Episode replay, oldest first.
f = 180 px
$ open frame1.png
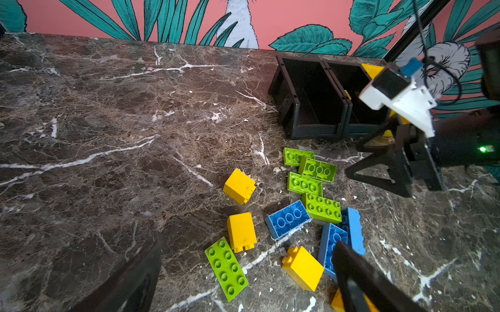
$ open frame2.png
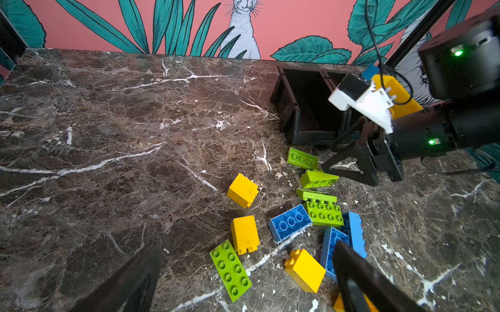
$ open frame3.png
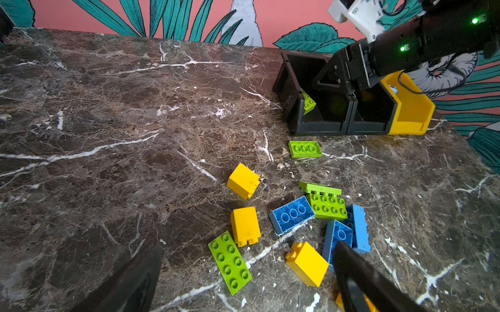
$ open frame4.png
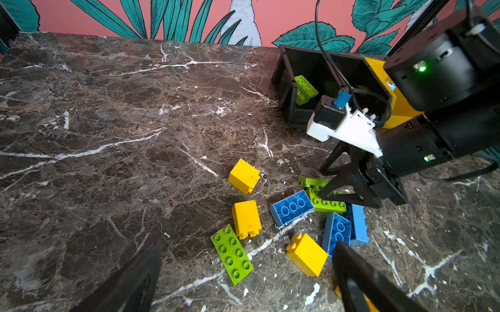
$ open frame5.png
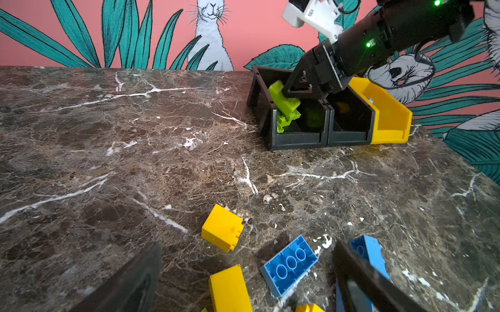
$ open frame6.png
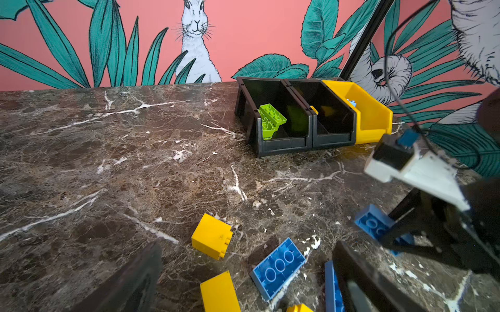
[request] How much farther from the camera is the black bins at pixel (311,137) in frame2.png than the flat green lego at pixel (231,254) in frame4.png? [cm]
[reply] 13.3 cm
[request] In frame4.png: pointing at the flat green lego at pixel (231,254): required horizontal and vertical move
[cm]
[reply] 1.6 cm to the left / 13.6 cm down
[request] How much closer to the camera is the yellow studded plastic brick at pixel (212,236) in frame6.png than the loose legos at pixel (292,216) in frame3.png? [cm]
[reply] 6.7 cm
